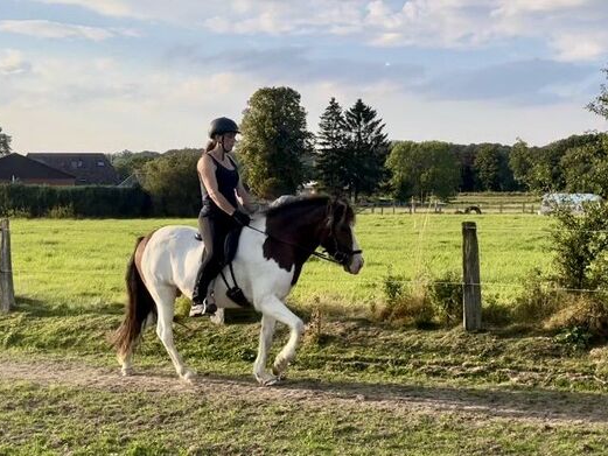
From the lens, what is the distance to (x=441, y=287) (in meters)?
9.79

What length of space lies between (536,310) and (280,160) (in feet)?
183

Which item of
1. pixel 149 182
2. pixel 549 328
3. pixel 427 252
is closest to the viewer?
pixel 549 328

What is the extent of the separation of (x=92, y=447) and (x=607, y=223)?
6339mm

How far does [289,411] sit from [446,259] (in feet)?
39.3

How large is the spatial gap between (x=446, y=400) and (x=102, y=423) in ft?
10.5

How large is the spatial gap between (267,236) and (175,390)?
185 centimetres

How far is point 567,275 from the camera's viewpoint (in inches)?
370

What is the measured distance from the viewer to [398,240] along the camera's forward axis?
2758 cm

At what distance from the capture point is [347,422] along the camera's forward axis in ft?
21.0

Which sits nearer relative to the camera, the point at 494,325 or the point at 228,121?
the point at 228,121

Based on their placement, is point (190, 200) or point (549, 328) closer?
point (549, 328)

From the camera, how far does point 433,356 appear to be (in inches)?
347

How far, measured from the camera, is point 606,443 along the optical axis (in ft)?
18.7

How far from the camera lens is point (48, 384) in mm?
8163

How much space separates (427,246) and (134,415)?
55.1 ft

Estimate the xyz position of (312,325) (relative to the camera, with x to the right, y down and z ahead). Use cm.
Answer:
(11, 127, 965)

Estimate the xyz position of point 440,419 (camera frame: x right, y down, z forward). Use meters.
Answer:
(1.19, 1.67, 6.45)

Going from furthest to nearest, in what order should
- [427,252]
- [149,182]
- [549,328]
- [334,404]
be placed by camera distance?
1. [149,182]
2. [427,252]
3. [549,328]
4. [334,404]

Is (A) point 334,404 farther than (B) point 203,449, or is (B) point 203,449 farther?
(A) point 334,404

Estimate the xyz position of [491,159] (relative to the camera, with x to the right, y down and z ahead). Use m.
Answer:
(18.44, -6.76, 72.57)

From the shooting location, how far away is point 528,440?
5836 millimetres

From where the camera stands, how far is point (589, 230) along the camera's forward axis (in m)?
9.07
